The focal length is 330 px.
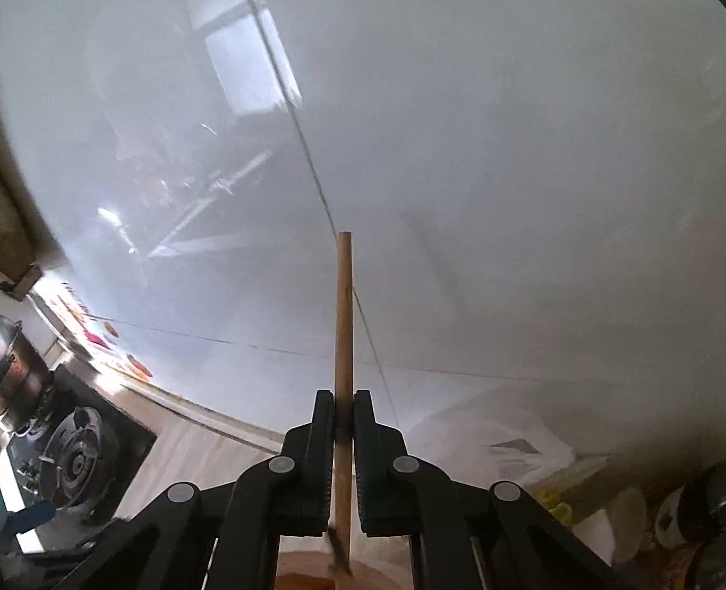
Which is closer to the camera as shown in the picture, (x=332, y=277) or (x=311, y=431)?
(x=311, y=431)

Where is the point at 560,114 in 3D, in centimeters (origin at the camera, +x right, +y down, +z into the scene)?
(7.5, -6.9, 9.4)

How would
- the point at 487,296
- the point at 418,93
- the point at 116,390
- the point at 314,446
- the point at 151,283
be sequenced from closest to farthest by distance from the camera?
the point at 314,446, the point at 418,93, the point at 487,296, the point at 151,283, the point at 116,390

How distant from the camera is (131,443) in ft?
1.44

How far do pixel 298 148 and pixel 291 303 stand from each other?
0.11 m

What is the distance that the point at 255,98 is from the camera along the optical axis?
13.0 cm

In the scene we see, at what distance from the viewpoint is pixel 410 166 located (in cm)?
13.3

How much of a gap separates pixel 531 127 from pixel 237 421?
483 millimetres

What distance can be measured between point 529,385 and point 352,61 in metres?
0.21

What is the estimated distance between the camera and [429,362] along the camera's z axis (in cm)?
21.3

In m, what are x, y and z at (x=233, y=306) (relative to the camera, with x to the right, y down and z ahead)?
(-0.103, 0.009, 0.248)

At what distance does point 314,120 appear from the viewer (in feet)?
0.43

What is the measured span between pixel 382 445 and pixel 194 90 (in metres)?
0.18

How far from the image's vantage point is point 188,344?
0.33 metres

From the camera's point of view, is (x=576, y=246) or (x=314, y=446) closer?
(x=314, y=446)

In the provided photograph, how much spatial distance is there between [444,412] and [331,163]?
201 mm

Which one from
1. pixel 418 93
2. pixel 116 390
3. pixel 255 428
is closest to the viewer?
pixel 418 93

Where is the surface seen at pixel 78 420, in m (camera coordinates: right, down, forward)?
(-0.594, 0.252, 0.459)

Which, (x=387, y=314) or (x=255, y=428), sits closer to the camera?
(x=387, y=314)

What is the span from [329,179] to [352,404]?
0.10 meters

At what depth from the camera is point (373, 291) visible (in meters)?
0.19

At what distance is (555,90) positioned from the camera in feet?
0.29

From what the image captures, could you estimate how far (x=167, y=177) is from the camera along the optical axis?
7.03 inches
